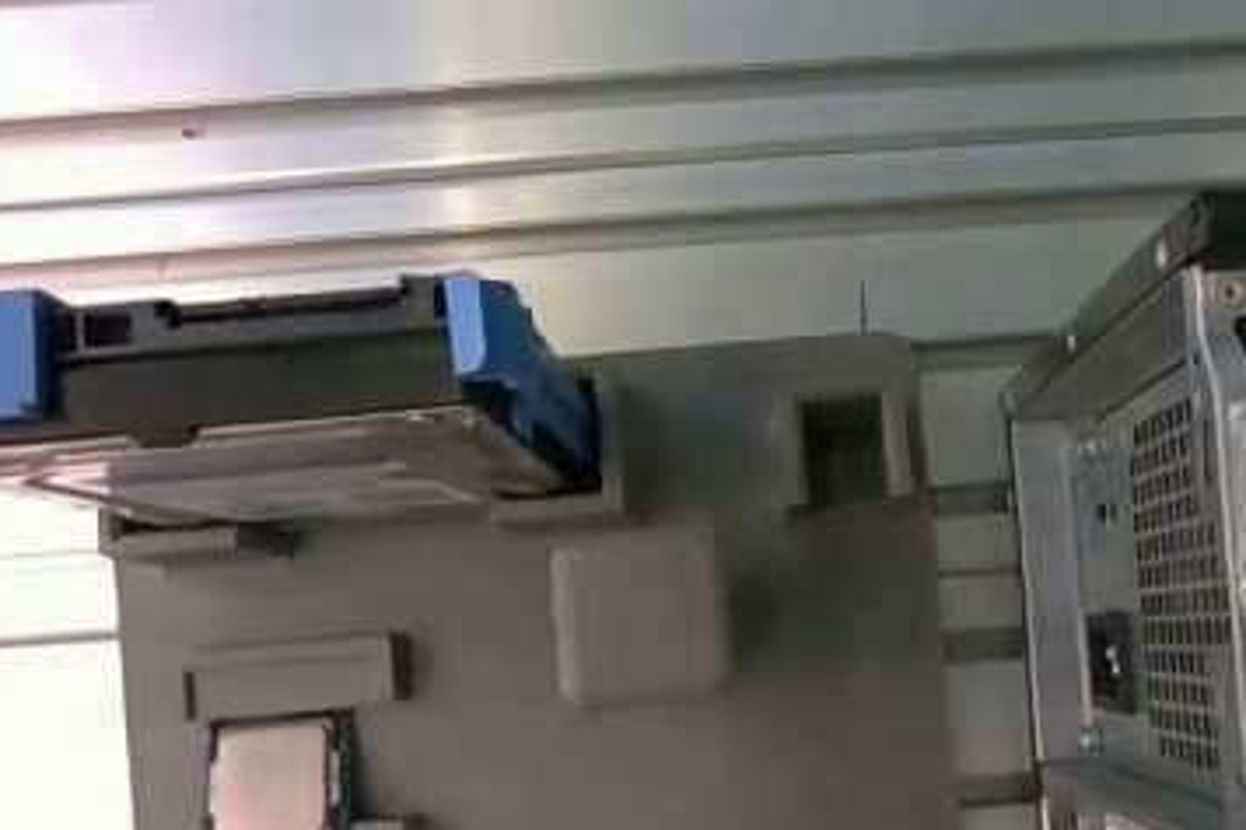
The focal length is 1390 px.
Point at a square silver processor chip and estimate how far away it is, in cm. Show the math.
Pixel: (274, 772)
Edge pixels: (208, 786), (337, 786)
Apparent size = 337 - 208 = 129 px
True size ≈ 3.4 cm
Depth = focal length * true size / apparent size = 1390 * 3.4 / 129 = 36.6 cm
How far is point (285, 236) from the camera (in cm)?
38.0
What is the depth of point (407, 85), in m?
0.382
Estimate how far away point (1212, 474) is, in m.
0.212
